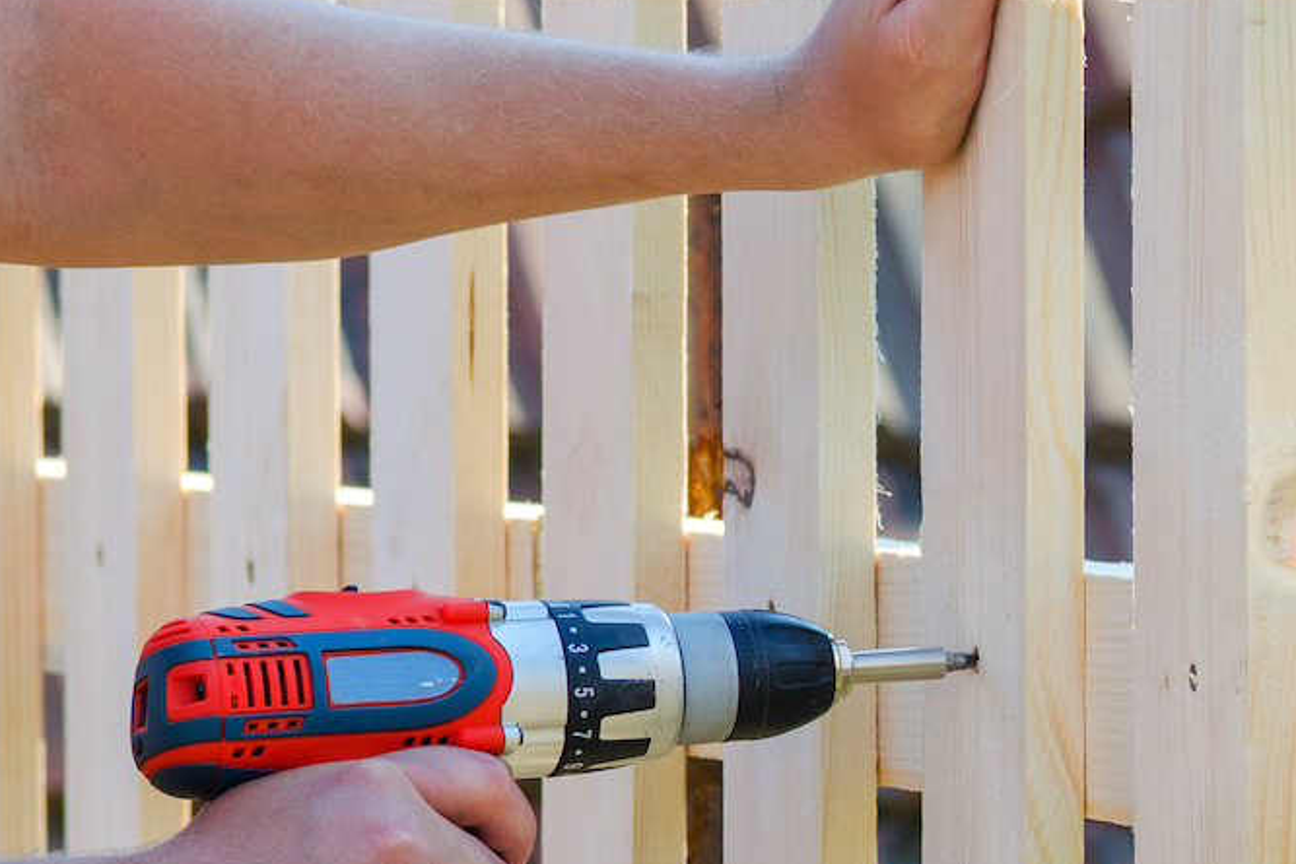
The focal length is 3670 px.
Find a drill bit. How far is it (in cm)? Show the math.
Pixel: (898, 664)
Edges: (840, 666), (980, 659)
Size in the image = sqrt((980 - 840)^2 + (666 - 659)^2) = 140 px
Real size ≈ 4.4 cm
Distance from the camera = focal length * real size / size in the image = 3670 * 4.4 / 140 = 115.3 cm
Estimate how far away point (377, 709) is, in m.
1.135
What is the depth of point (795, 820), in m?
1.221
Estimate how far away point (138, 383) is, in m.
1.464
